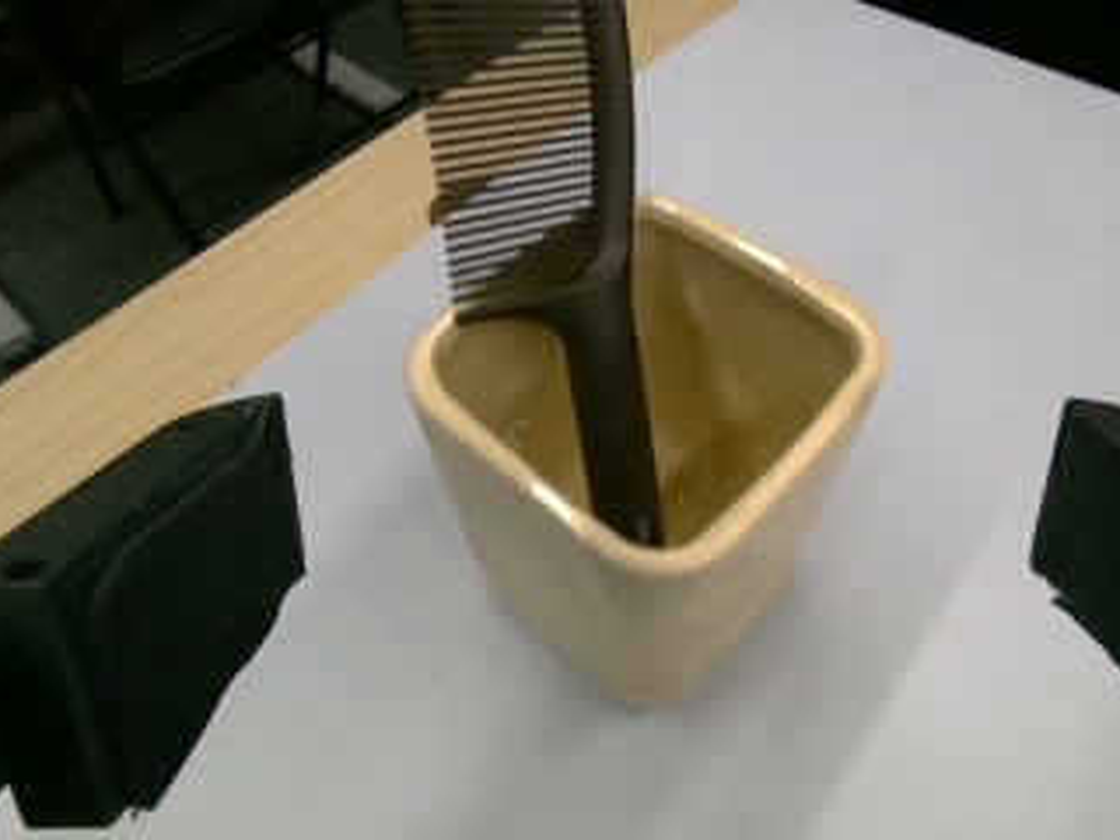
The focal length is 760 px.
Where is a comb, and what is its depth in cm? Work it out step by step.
Pixel: (512, 253)
Edge pixels: (452, 280), (627, 263)
Size in pixels = sqrt((627 - 452)^2 + (280 - 263)^2) = 176 px
Physical size: about 3.9 cm
Distance = focal length * physical size / size in pixels = 760 * 3.9 / 176 = 16.8 cm
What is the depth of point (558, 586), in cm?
17.5
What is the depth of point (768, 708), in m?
0.23
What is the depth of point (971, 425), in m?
0.28
